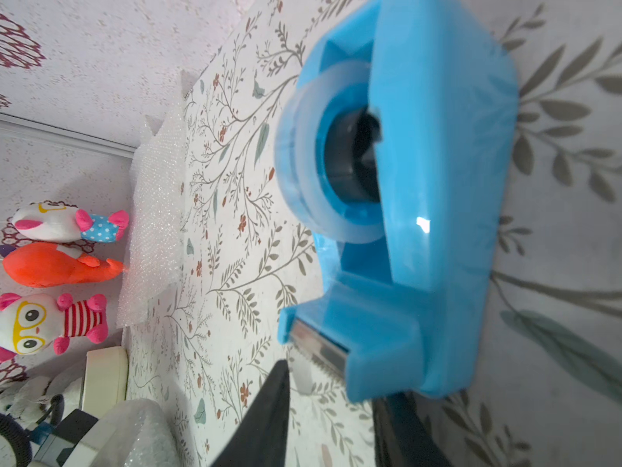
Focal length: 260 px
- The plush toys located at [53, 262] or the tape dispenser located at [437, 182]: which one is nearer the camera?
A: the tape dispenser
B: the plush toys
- A
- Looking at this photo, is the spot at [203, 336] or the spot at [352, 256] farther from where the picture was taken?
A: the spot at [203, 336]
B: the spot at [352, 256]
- A
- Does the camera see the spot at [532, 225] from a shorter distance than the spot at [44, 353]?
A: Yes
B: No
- A
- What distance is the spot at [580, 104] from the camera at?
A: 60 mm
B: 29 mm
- A
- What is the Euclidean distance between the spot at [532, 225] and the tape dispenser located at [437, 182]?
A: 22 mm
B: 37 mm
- B
